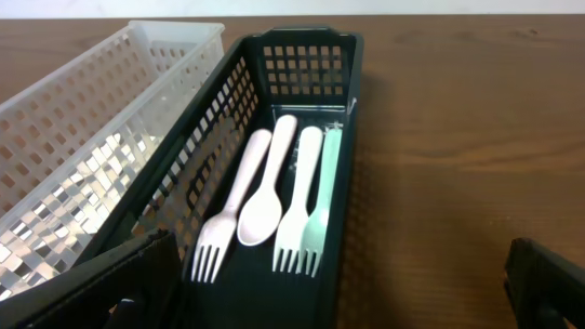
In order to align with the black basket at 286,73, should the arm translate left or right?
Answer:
Easy: left.
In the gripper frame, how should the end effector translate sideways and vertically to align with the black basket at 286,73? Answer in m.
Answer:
Shift 0.059 m left and 0.027 m down.
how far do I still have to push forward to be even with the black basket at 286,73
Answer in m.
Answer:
The black basket at 286,73: 0.296 m.
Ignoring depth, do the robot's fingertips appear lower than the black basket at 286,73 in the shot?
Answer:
Yes.
